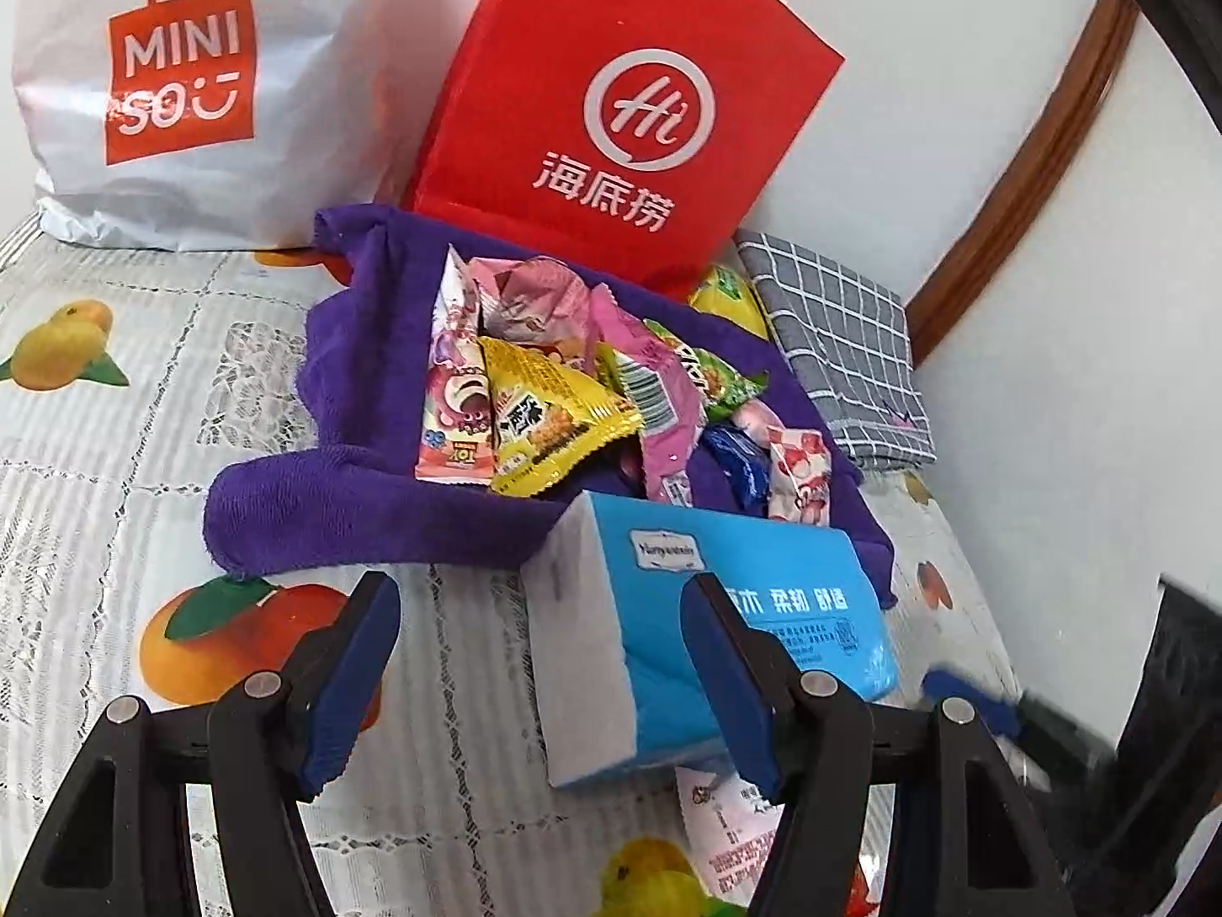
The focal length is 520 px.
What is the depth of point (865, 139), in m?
0.40
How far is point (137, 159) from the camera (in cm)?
17.5
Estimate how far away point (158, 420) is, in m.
0.17
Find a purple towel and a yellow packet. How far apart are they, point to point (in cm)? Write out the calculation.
Purple towel: at (349, 499), depth ≈ 15.3 cm
Yellow packet: at (550, 415), depth ≈ 19.7 cm
Gap across the image ≈ 6.9 cm
Depth gap = 19.7 − 15.3 = 4.4 cm
Straight-line distance = √(gap across the image² + depth gap²) = √(6.9² + 4.4²) = 8.2 cm
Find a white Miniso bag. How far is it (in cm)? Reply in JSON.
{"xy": [195, 77], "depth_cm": 16.2}
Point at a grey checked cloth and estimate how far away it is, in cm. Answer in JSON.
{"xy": [841, 332], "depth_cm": 47.6}
